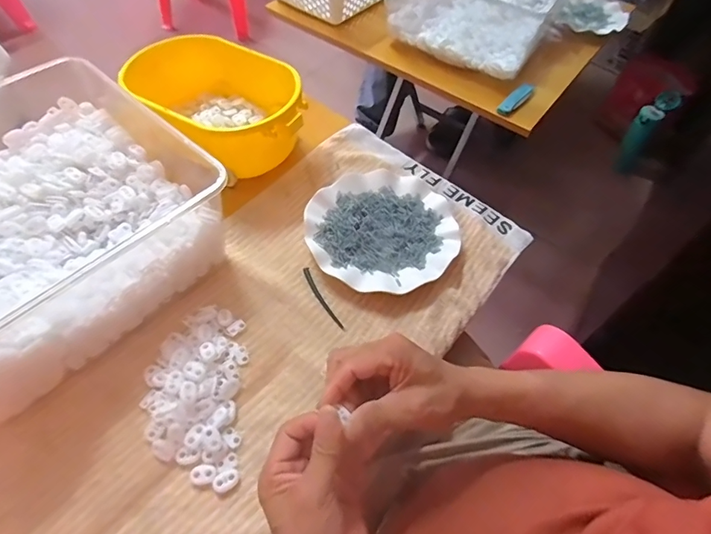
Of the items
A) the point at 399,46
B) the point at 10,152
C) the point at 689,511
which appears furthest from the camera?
the point at 399,46

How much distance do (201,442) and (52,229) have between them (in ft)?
0.89

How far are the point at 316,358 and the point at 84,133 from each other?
0.38m

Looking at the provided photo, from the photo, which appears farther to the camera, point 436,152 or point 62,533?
point 436,152

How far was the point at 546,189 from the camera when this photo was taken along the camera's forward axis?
1.43 meters

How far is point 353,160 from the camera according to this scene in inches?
24.56

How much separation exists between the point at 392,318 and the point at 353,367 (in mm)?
137

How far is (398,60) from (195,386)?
2.121ft

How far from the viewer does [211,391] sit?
439mm

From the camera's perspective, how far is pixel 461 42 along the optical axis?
771 millimetres

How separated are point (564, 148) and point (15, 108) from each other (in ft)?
5.53

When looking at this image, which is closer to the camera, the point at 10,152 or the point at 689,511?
the point at 689,511

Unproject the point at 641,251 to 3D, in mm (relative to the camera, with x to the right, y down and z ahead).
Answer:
(904, -53, 1369)

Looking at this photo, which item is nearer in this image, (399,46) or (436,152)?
(399,46)

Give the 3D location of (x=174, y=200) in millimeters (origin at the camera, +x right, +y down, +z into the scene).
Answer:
(-198, -75, 490)

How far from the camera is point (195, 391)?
43.3 centimetres

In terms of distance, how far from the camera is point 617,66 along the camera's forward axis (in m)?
1.62

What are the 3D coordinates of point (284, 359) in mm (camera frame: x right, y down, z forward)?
(-71, 93, 468)

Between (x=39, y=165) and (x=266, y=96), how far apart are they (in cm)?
29.9

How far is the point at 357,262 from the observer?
0.52 m

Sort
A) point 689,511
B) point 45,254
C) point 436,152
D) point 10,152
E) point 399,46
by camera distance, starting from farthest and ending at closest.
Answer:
point 436,152 → point 399,46 → point 10,152 → point 45,254 → point 689,511

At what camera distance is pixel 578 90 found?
1.61 metres

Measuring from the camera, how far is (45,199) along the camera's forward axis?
48.0cm
